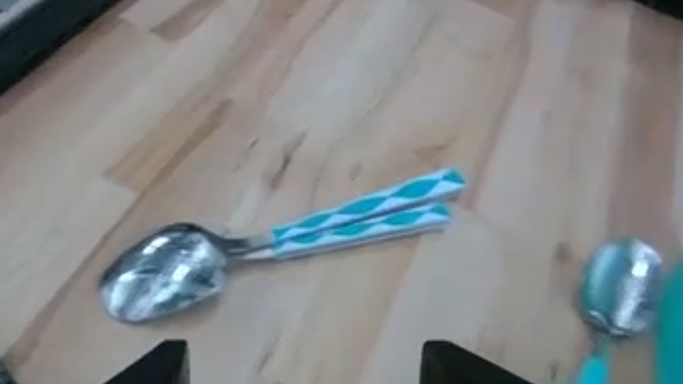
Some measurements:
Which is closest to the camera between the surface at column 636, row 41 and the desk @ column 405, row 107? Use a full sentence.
Of the desk @ column 405, row 107 and the surface at column 636, row 41, the one nearer the lens is the desk @ column 405, row 107.
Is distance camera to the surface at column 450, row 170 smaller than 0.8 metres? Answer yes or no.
yes
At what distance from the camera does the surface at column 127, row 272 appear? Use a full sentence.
The distance from the camera to the surface at column 127, row 272 is 0.273 metres.
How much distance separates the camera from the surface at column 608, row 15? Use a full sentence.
From the lens, the surface at column 608, row 15 is about 0.569 metres away.
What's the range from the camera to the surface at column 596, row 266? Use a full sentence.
Judging by eye, the surface at column 596, row 266 is 0.353 metres from the camera.
